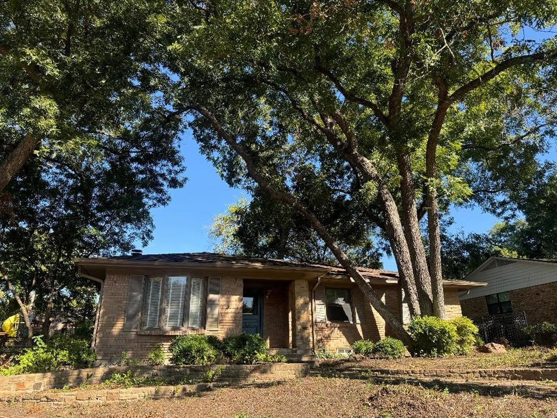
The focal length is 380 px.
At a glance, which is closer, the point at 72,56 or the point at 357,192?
the point at 72,56

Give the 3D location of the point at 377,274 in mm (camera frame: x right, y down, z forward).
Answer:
(4225, 2790, 16094)

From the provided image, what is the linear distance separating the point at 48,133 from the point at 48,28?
10.4 ft

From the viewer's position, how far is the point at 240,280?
496 inches

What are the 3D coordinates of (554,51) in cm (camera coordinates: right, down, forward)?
(618, -353, 848)

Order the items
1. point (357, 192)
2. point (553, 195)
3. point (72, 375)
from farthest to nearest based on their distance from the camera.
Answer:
1. point (553, 195)
2. point (357, 192)
3. point (72, 375)

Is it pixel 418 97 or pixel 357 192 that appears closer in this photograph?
pixel 418 97

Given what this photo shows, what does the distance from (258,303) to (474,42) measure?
10552mm

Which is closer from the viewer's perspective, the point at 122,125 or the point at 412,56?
the point at 412,56

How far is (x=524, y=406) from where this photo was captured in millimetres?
4820

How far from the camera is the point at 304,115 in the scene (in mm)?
13945

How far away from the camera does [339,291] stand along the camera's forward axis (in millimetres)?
15086

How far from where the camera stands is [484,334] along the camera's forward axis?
17.2 metres

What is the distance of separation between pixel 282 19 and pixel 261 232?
565 inches

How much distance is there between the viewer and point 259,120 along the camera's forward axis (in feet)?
58.2

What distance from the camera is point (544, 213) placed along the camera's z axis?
919 inches

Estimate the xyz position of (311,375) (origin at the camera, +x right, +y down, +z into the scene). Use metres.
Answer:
(0.80, 3.98, 9.05)

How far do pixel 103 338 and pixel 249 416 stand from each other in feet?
23.7

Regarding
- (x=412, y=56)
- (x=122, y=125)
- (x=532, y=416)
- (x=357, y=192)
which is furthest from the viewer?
(x=357, y=192)

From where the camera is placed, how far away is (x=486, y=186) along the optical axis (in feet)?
74.4

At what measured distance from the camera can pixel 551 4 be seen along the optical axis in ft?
25.3

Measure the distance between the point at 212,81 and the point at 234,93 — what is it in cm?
94

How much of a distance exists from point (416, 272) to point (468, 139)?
25.3 ft
